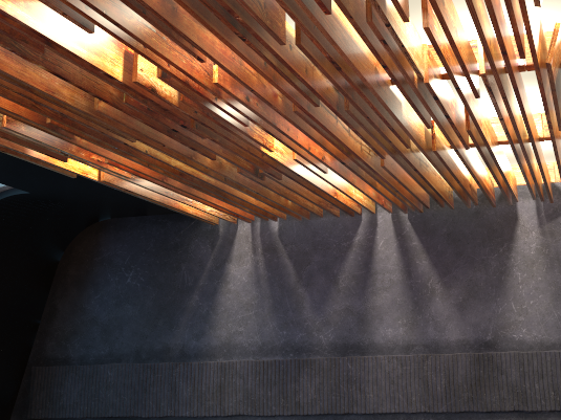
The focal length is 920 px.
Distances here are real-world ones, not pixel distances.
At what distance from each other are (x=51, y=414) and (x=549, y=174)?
4970 millimetres

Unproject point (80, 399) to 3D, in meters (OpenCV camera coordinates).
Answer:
(-1.80, 1.67, 8.89)

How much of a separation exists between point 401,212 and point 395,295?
714 mm

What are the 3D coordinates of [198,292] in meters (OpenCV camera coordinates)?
(-0.74, 0.73, 8.71)

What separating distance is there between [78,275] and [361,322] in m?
2.81

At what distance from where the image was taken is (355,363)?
8126 millimetres

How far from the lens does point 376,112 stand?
196 inches

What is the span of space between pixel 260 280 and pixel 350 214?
3.43ft

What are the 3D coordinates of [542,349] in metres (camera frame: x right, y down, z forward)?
(2.12, 1.11, 7.67)

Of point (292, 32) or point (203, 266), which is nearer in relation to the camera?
point (292, 32)

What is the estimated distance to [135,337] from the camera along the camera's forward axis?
29.0 feet

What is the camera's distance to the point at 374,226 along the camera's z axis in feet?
27.2

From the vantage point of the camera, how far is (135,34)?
149 inches

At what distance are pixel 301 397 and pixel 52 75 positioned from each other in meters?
4.47

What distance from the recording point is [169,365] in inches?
341

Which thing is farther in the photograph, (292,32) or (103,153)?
(103,153)

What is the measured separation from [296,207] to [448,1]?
4.39 m

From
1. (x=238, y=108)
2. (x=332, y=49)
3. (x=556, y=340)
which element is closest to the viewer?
(x=332, y=49)

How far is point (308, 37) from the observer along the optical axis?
12.5ft

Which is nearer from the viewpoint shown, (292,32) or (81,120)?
(292,32)

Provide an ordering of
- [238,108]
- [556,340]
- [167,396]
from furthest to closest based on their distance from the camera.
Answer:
[167,396] → [556,340] → [238,108]

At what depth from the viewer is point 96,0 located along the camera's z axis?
348cm

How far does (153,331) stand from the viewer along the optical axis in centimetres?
879
